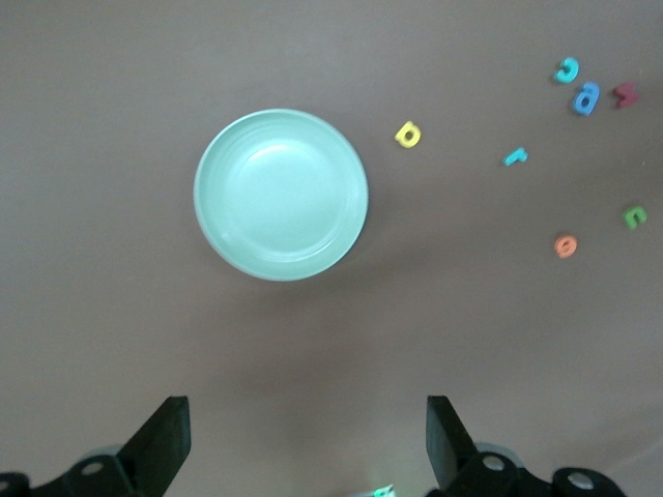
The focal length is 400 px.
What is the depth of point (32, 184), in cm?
46.6
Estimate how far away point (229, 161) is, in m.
0.460
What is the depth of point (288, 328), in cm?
53.5
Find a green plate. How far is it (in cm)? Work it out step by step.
Pixel: (282, 186)
Edges: (219, 133), (342, 256)
Apparent span = sqrt((342 - 219)**2 + (256 - 133)**2) = 174 px
True span ~ 19.8 cm
Distance = focal length * true span / apparent span = 400 * 19.8 / 174 = 45.5 cm
